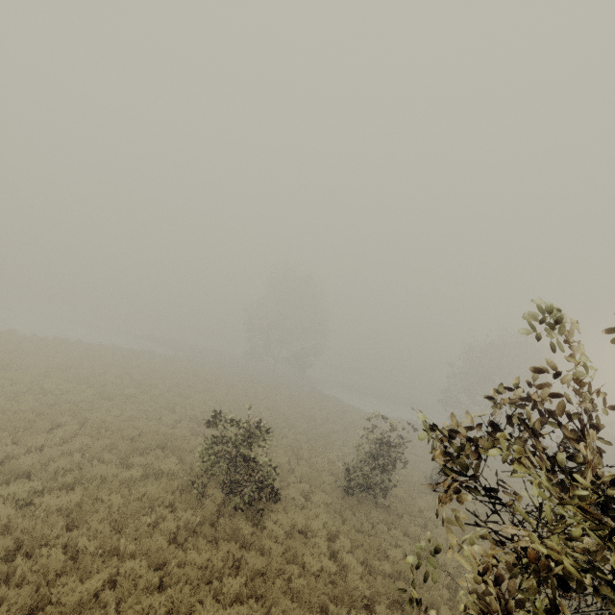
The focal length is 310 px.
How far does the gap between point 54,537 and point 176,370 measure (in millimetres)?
23908

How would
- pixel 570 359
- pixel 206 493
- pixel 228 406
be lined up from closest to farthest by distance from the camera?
pixel 570 359
pixel 206 493
pixel 228 406

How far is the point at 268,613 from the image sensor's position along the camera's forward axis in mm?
6957

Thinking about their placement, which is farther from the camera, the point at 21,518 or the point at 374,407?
the point at 374,407

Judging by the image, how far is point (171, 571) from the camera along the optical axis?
23.6ft

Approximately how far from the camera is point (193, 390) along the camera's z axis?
23.0 meters

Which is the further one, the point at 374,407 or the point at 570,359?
the point at 374,407

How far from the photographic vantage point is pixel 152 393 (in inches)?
773

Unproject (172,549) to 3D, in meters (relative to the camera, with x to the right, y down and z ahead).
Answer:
(-3.31, 5.93, 7.55)

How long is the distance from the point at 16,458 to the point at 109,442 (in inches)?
101

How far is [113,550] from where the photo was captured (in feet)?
24.0

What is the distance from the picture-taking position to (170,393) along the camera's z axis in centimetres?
1981

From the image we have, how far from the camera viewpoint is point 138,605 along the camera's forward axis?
5.73m

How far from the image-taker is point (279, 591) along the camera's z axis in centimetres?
705

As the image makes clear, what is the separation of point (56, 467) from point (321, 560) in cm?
830

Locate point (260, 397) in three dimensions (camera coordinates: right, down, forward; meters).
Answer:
(-4.28, 8.25, 28.23)

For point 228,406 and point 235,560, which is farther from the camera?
point 228,406

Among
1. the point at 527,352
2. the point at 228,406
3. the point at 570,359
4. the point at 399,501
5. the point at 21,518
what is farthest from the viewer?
the point at 527,352
